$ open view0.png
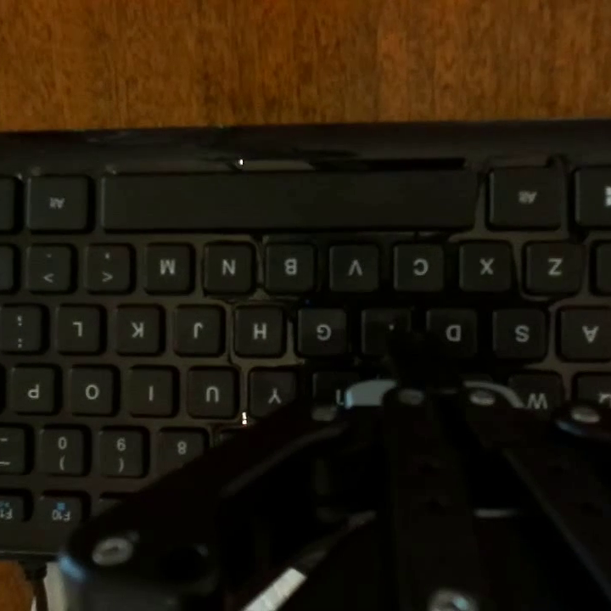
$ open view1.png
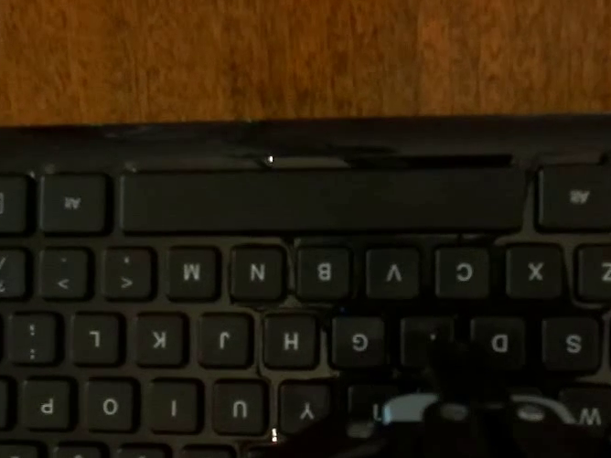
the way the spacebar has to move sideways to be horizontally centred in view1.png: left.
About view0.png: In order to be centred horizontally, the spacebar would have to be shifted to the left.
